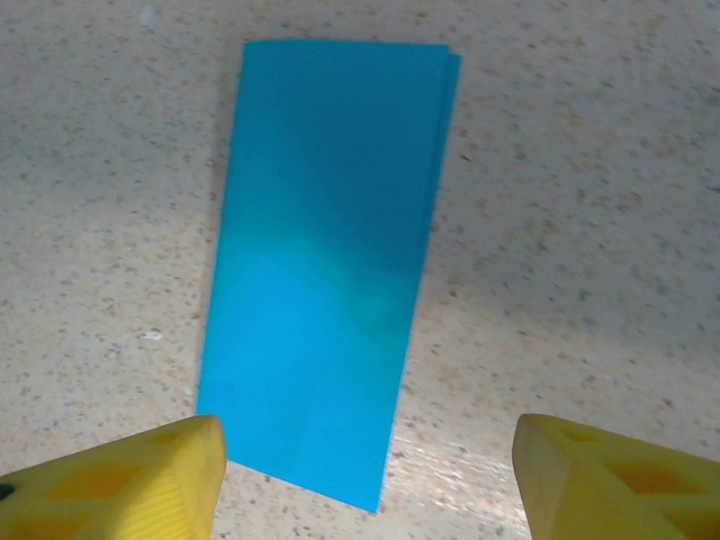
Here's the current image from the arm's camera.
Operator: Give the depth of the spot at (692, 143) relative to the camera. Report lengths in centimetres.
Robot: Around 15.2 cm.
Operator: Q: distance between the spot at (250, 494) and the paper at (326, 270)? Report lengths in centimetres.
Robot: Around 11.3 cm.
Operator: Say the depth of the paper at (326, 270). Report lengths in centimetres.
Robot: Around 19.5 cm.
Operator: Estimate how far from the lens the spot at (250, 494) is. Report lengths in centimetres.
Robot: Around 20.8 cm.
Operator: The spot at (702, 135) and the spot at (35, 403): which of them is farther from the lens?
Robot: The spot at (35, 403).
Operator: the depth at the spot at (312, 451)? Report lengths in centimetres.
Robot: Around 19.8 cm.
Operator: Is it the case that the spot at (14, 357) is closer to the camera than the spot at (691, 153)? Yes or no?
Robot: No.
